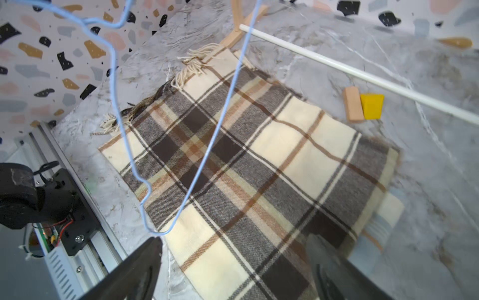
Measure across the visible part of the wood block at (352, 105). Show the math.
True size ≈ 7.5 cm
Opposite edges: (349, 86), (356, 122)
Size in pixels = √((356 − 349)² + (122 − 86)²) = 37 px
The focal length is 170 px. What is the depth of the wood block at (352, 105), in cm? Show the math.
Depth = focal length × true size / size in pixels = 170 × 7.5 / 37 = 34.5 cm
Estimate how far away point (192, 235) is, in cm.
27.6
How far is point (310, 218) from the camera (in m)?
0.252
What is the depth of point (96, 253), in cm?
33.0
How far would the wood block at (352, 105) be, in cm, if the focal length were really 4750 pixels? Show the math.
Depth = focal length × true size / size in pixels = 4750 × 7.5 / 37 = 962.8 cm
